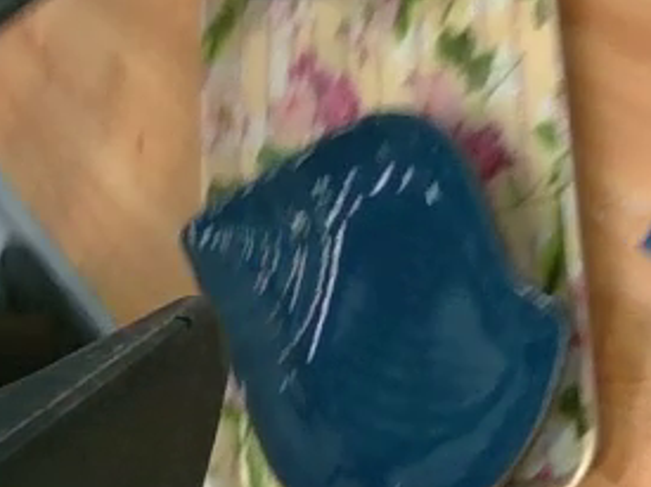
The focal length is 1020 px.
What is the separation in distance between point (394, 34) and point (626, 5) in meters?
0.12

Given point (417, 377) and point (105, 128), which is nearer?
point (417, 377)

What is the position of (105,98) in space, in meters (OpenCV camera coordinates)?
(-0.126, -0.087, 0.634)

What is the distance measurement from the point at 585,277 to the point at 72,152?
15.05 inches

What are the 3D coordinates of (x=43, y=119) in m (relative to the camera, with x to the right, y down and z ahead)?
(-0.173, -0.080, 0.684)

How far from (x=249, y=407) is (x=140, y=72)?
248 millimetres

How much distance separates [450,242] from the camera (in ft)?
1.25

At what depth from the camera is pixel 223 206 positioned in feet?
1.55

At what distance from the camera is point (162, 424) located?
0.13m

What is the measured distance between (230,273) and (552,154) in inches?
6.24

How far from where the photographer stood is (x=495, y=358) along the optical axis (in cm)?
35.9

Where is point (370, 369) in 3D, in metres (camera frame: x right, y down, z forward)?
(0.020, 0.049, 0.406)

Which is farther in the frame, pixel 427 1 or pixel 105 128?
pixel 105 128

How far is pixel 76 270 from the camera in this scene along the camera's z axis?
630mm

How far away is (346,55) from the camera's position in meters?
0.48

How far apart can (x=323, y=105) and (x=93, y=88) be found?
0.21m

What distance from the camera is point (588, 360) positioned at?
1.161 ft

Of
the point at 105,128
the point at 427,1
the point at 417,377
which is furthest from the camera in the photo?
the point at 105,128

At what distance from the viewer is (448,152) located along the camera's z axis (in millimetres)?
379

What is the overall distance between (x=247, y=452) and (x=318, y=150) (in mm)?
141

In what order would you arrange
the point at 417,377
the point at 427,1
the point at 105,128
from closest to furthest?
the point at 417,377 < the point at 427,1 < the point at 105,128

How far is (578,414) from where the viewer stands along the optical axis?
356 millimetres
